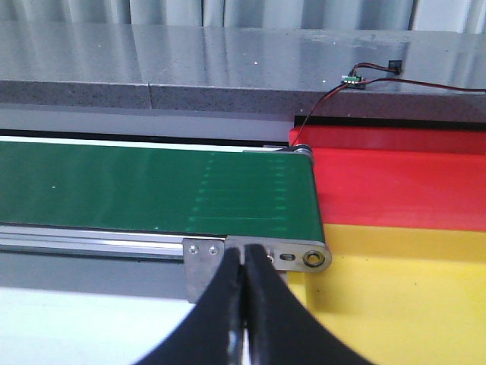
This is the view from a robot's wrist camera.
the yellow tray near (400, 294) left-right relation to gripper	right
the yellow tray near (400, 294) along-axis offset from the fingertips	6.7 in
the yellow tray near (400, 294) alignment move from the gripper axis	5.3 in to the right / 5.5 in down
